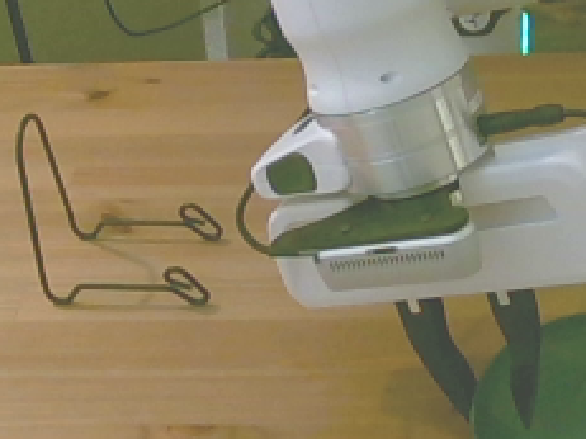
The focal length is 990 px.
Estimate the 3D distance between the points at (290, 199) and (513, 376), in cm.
16.2
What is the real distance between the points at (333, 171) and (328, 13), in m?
0.09
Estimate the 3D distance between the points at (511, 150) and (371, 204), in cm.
8.1
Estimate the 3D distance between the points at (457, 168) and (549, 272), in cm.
7.5
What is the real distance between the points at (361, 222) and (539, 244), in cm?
9.9
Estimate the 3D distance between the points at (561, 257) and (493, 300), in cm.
5.5
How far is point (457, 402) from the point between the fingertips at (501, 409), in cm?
2.7
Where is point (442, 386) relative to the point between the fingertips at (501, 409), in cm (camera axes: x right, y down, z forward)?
-3.5, -1.5, -0.5
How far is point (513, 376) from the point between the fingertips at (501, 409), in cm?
3.9
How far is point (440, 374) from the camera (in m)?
0.58
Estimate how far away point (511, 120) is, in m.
0.50
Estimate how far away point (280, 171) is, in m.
0.53
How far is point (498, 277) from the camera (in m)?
0.53
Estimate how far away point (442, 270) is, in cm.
53.8
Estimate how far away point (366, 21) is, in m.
0.47
